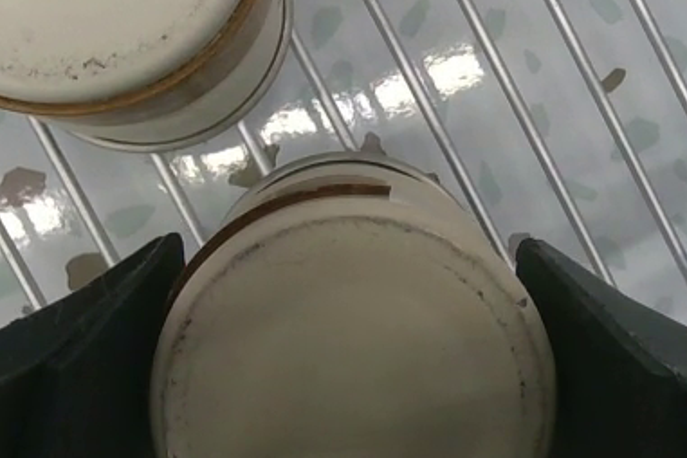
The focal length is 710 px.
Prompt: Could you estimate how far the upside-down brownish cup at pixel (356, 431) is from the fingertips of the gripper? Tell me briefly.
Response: The upside-down brownish cup at pixel (356, 431) sits 48 mm from the gripper's fingertips.

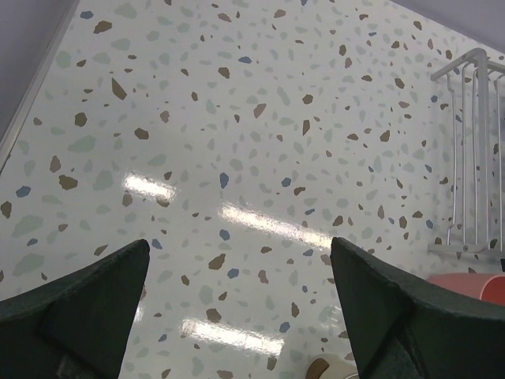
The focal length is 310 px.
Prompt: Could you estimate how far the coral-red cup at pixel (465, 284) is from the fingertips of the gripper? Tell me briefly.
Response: The coral-red cup at pixel (465, 284) sits 380 mm from the gripper's fingertips.

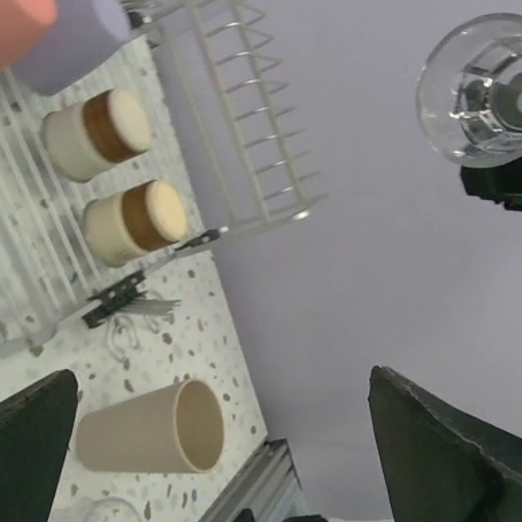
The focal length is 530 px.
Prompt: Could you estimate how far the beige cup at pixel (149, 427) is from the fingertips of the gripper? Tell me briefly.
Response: The beige cup at pixel (149, 427) sits 344 mm from the gripper's fingertips.

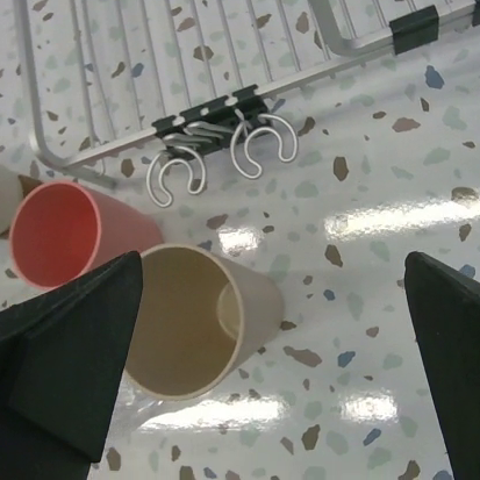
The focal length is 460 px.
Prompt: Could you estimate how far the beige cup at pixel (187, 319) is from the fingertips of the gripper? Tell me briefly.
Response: The beige cup at pixel (187, 319) sits 210 mm from the gripper's fingertips.

